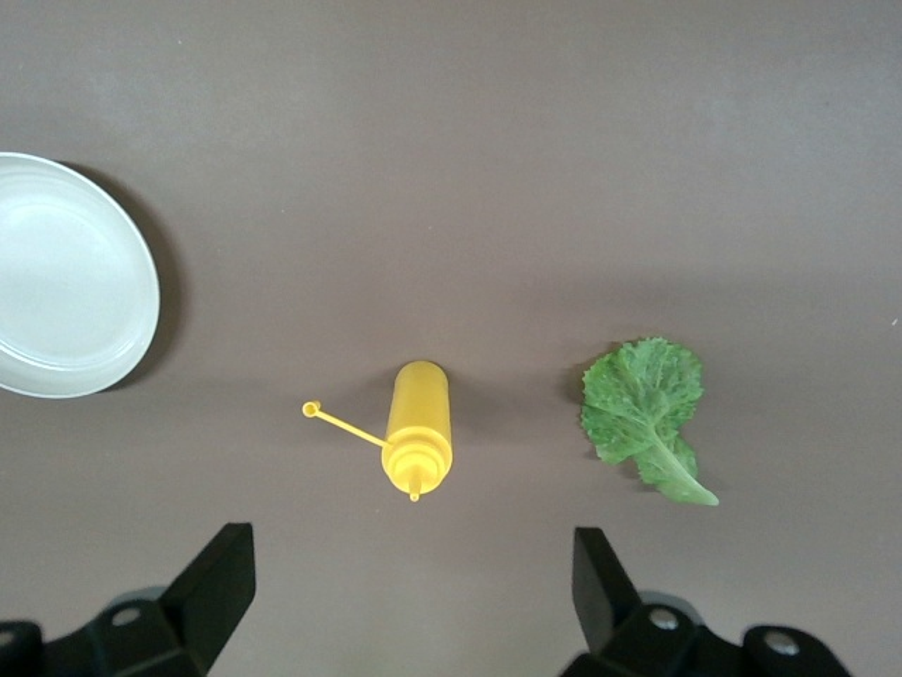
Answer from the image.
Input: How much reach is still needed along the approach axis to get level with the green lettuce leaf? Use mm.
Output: 315 mm
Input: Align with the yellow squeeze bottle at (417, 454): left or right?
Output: left
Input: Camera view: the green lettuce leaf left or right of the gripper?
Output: right
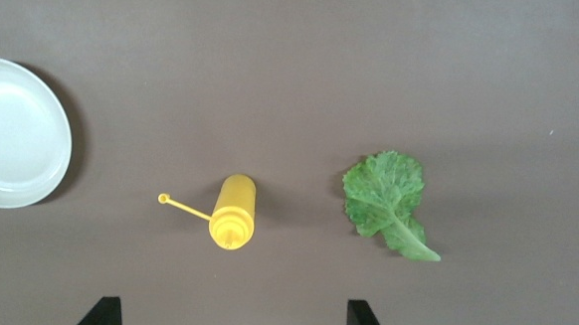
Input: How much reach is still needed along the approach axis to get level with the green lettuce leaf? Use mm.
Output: 352 mm
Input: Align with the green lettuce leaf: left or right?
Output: right
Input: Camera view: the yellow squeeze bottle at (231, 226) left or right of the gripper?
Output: left
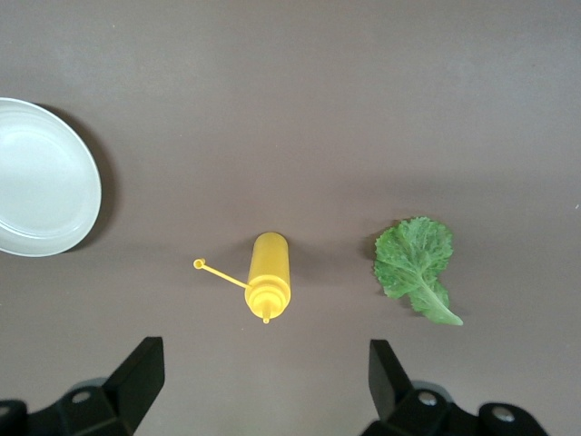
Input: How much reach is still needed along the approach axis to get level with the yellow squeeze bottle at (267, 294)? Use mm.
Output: 179 mm
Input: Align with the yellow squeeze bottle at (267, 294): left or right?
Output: left
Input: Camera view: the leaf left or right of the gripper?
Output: right
